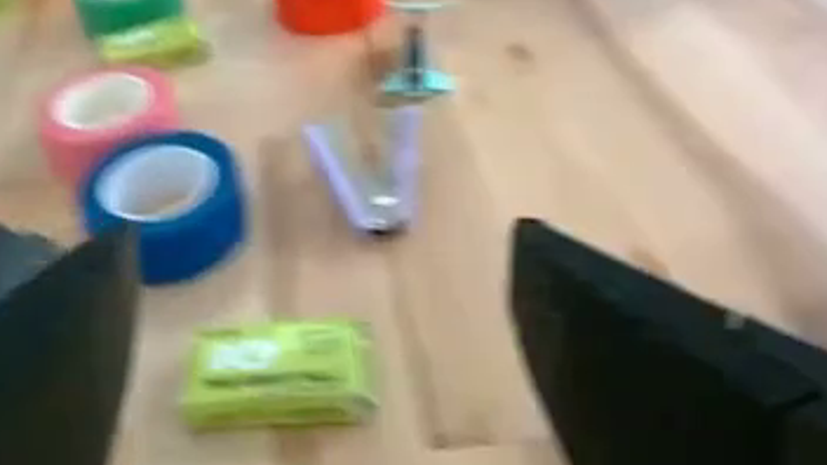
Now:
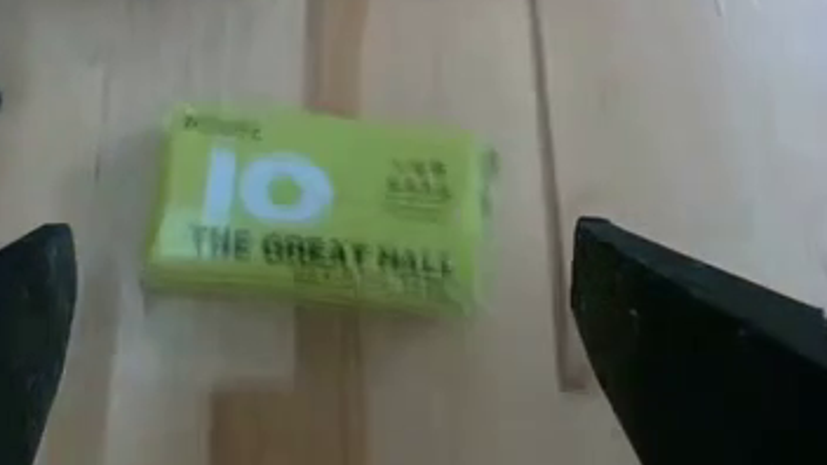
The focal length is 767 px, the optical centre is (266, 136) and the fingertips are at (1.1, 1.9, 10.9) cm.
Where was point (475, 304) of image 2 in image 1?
[361, 395]
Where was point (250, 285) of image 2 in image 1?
[239, 409]
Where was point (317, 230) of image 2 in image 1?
[270, 369]
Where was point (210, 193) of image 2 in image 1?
[214, 364]
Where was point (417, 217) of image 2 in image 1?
[321, 354]
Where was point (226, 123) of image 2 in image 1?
[223, 332]
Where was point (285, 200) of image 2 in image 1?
[253, 359]
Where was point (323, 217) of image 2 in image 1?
[273, 363]
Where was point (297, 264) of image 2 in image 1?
[260, 387]
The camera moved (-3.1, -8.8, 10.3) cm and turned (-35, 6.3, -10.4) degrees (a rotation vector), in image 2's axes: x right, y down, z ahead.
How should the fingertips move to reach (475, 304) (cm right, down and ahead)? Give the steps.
Match in image 1: (361, 395)
Lens distortion: small
Without the rotation = (361, 395) rotated by (35, -6.3, 10.4) degrees = (269, -82)
Shift in y = -82 − 304 = -386 px
Pixels from centre = -82 − 136 = -218 px
Depth = (focal length × move down − pixels from centre × move ahead) ÷ shift = (767 × (-8.8) − (-218) × 10.3) ÷ (-386) = (-6749.6 − (-2245.4)) ÷ (-386) = -4504.2 ÷ (-386) = 11.7 cm
Right of the camera = (x − centre x) × depth ÷ focal length = (475 − 266) × 11.7 ÷ 767 = 3.2 cm
Down from the camera = (y − centre y) × depth ÷ focal length = (304 − 136) × 11.7 ÷ 767 = 2.6 cm
From the fingertips = (right, down, depth) − fingertips = (3.2, 2.6, 11.7) − (1.1, 1.9, 10.9) = (2.1, 0.7, 0.8) cm
If I closed now, would that point be between the fingertips? maybe
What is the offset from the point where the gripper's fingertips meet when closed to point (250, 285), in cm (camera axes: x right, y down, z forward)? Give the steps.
Match in image 1: (239, 409)
Lens distortion: small
Without the rotation = (239, 409) rotated by (35, -6.3, 10.4) degrees = (148, -90)
Shift in y = -90 − 285 = -375 px
Pixels from centre = -90 − 136 = -226 px
Depth = (focal length × move down − pixels from centre × move ahead) ÷ shift = (767 × (-8.8) − (-226) × 10.3) ÷ (-375) = (-6749.6 − (-2327.8)) ÷ (-375) = -4421.8 ÷ (-375) = 11.8 cm
Right of the camera = (x − centre x) × depth ÷ focal length = (250 − 266) × 11.8 ÷ 767 = -0.2 cm
Down from the camera = (y − centre y) × depth ÷ focal length = (285 − 136) × 11.8 ÷ 767 = 2.3 cm
From the fingertips = (right, down, depth) − fingertips = (-0.2, 2.3, 11.8) − (1.1, 1.9, 10.9) = (-1.3, 0.4, 0.9) cm
If I closed now, would that point be between the fingertips? maybe
